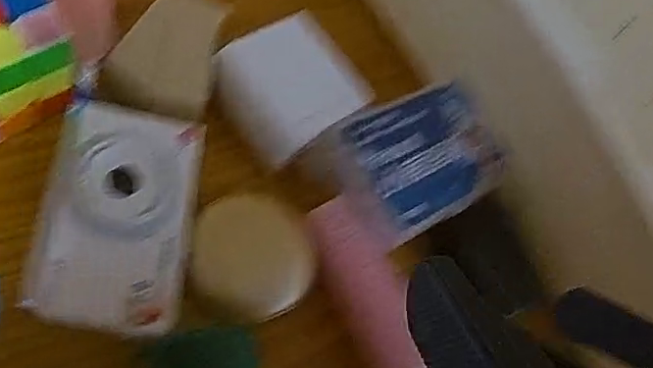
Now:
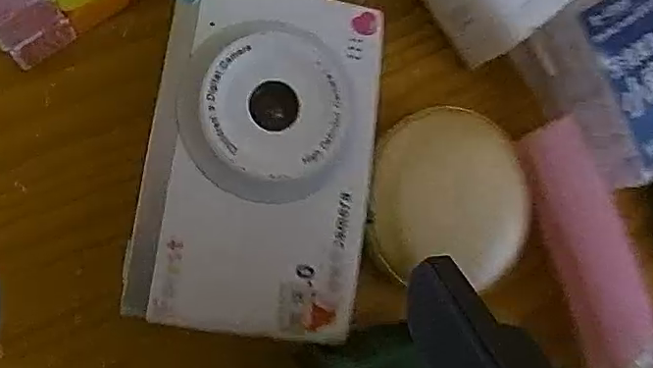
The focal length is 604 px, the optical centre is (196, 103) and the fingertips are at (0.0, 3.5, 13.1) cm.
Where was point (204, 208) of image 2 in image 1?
[76, 241]
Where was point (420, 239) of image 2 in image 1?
[226, 279]
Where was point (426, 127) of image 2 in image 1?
[233, 204]
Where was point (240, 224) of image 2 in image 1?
[98, 253]
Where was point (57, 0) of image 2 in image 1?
out of view
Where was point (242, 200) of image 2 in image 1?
[100, 238]
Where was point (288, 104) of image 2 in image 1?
[133, 180]
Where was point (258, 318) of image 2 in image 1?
[107, 315]
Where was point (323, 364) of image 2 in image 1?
[151, 348]
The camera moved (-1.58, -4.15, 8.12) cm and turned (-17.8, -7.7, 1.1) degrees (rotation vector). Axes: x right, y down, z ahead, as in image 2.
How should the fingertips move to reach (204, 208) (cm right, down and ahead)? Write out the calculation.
In image 1: (76, 241)
Lens distortion: small
Without the rotation = (76, 241) rotated by (17.8, 7.7, -1.1) degrees = (162, 51)
Shift in y = 51 − 208 = -157 px
Pixels from centre = 51 − 103 = -52 px
Depth = (focal length × move down − pixels from centre × move ahead) / shift = (604 × (-4.15) − (-52) × 8.12) / (-157) = (-2506.6 − (-422.24)) / (-157) = -2084.36 / (-157) = 13.3 cm
Right of the camera = (x − centre x) × depth / focal length = (204 − 196) × 13.3 / 604 = 0.2 cm
Down from the camera = (y − centre y) × depth / focal length = (208 − 103) × 13.3 / 604 = 2.3 cm
Offset = (right, down, depth) − fingertips = (0.2, 2.3, 13.3) − (0.0, 3.5, 13.1) = (0.2, -1.2, 0.2) cm
Between the fingers? maybe
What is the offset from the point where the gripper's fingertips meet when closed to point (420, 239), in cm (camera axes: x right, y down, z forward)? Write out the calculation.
In image 1: (226, 279)
Lens distortion: large, but it mostly cancels out here
Without the rotation = (226, 279) rotated by (17.8, 7.7, -1.1) degrees = (308, 86)
Shift in y = 86 − 239 = -153 px
Pixels from centre = 86 − 103 = -17 px
Depth = (focal length × move down − pixels from centre × move ahead) / shift = (604 × (-4.15) − (-17) × 8.12) / (-153) = (-2506.6 − (-138.04)) / (-153) = -2368.56 / (-153) = 15.5 cm
Right of the camera ≈ 6.1 cm
Down from the camera ≈ 3.7 cm
Offset = (right, down, depth) − fingertips = (6.1, 3.7, 15.5) − (0.0, 3.5, 13.1) = (6.1, 0.2, 2.4) cm
Between the fingers? no
